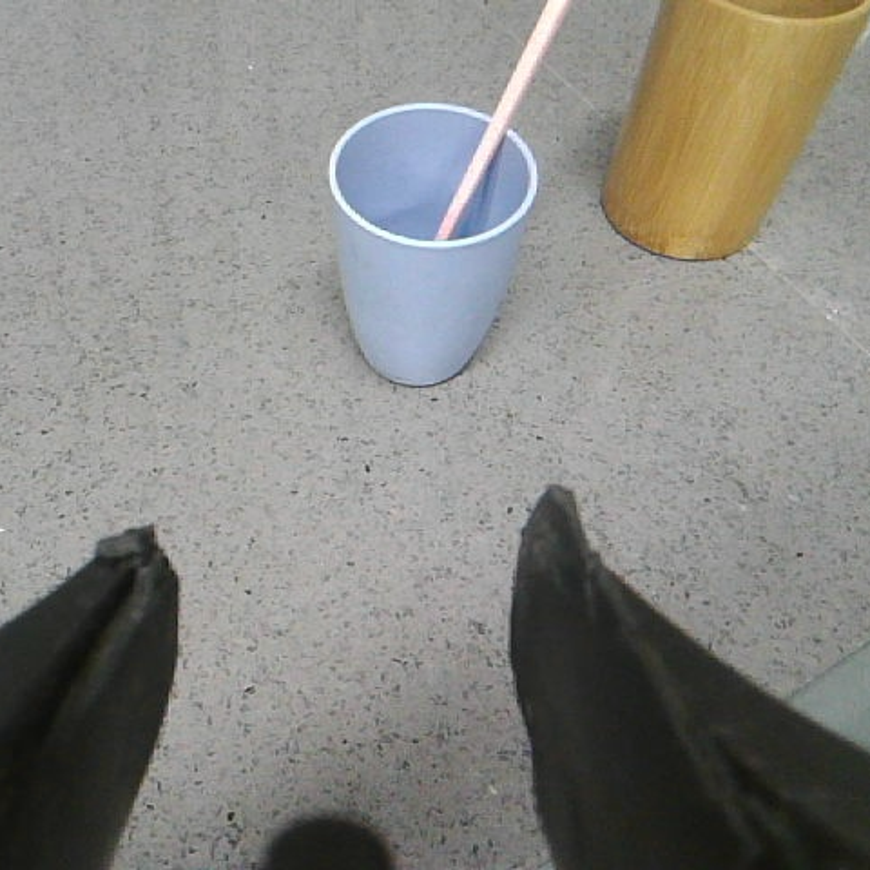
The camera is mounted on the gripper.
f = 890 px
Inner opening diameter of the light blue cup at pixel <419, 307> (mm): 72 millimetres
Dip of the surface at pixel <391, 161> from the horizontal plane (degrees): 83°
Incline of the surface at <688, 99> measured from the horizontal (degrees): 89°
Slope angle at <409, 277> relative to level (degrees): 83°
